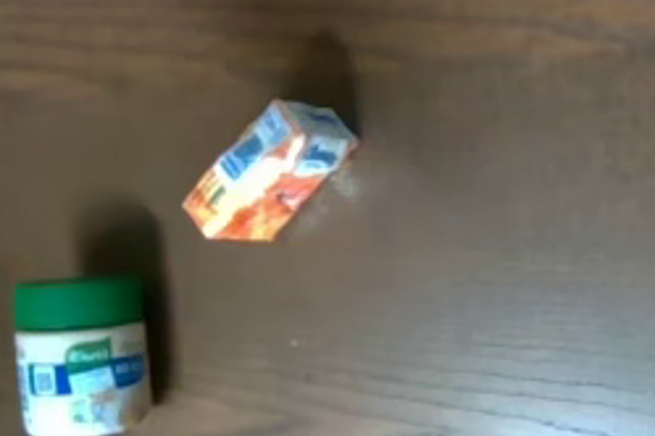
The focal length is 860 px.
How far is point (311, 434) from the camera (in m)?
0.458
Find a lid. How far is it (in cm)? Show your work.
Location: (53, 303)
Edge pixels: (13, 308), (139, 300)
Apparent size = sqrt((139 - 13)^2 + (308 - 300)^2) = 126 px
True size ≈ 6.4 cm
Distance from the camera = focal length * true size / apparent size = 860 * 6.4 / 126 = 43.7 cm
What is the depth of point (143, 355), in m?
0.473
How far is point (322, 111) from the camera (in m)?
0.417
